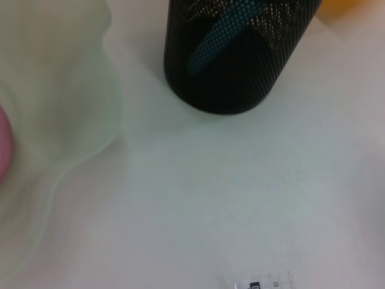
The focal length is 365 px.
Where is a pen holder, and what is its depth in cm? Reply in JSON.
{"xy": [240, 60], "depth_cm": 20.9}
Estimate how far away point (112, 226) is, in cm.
20.8
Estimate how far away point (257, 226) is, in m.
0.219
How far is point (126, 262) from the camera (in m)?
0.202
